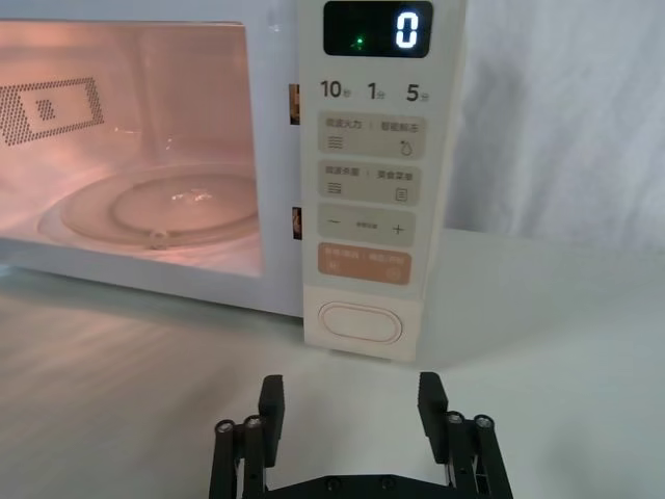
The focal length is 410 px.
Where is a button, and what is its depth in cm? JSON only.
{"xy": [361, 323], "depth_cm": 27.9}
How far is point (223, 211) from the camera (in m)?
0.416
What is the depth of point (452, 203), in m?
0.596
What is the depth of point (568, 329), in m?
0.342
